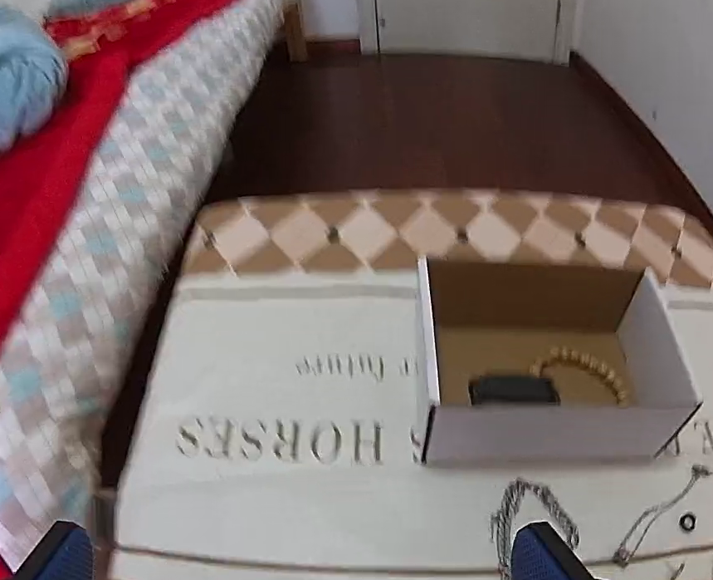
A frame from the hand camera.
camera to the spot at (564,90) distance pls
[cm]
around 183.7 cm

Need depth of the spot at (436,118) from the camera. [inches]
around 63.2 in

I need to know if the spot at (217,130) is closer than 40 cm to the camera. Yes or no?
no

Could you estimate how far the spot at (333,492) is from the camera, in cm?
around 30.1 cm

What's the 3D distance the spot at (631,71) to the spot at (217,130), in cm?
around 155.9 cm

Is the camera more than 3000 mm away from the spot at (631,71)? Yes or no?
no

